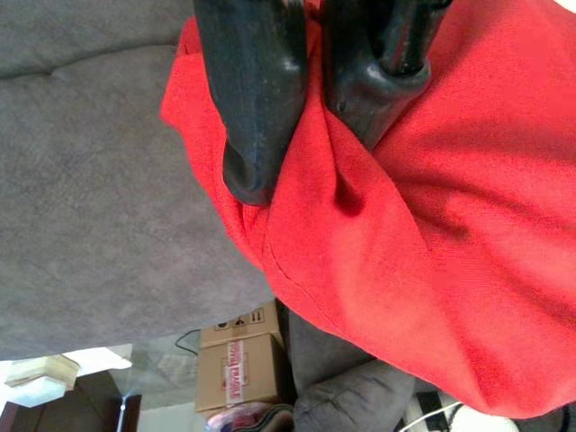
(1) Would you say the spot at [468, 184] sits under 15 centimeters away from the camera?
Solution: yes
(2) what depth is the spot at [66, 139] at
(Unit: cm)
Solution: 26.0
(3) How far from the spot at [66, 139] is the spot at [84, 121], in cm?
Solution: 1.8
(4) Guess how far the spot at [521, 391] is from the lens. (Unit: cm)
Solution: 8.6
